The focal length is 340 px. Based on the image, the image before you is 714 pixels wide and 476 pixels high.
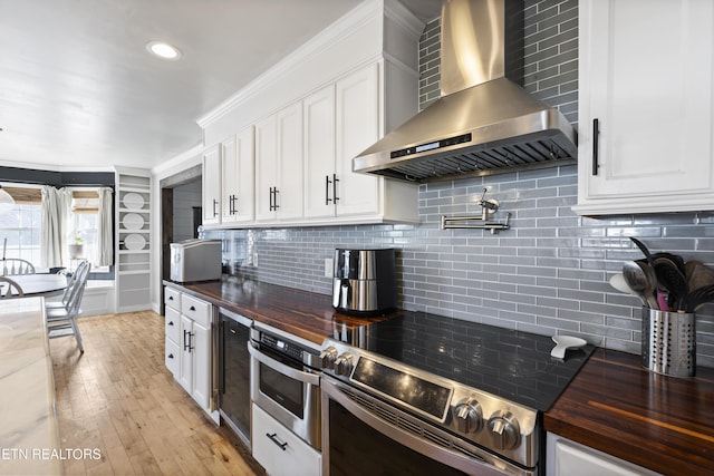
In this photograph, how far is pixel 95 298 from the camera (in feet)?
18.6

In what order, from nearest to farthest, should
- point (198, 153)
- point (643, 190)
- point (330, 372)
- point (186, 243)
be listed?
1. point (643, 190)
2. point (330, 372)
3. point (186, 243)
4. point (198, 153)

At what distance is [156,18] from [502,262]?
6.93 ft

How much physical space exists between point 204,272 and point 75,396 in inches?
56.3

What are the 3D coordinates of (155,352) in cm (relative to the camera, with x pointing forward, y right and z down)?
(389, -230, 131)

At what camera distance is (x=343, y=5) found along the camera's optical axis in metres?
1.70

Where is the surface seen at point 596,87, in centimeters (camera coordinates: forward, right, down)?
(109, 76, -48)

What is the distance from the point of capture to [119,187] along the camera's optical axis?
5719 mm

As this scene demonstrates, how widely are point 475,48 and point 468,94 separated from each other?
0.70 feet

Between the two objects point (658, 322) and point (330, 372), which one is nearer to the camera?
point (658, 322)

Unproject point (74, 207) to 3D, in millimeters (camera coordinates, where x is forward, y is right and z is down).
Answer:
(5734, -4748, -506)

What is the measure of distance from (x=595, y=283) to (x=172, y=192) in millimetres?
6081

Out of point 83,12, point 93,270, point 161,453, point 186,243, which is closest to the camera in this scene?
point 83,12

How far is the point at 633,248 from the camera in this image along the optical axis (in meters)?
1.24

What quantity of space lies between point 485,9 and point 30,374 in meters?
1.92

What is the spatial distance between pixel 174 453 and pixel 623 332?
8.16 ft

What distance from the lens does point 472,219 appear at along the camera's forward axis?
1.65 meters

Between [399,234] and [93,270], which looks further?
[93,270]

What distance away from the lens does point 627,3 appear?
1.04 meters

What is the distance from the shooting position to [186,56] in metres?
2.13

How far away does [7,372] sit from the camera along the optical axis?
78cm

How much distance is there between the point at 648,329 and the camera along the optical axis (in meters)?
1.09

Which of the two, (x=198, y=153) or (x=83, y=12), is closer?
(x=83, y=12)
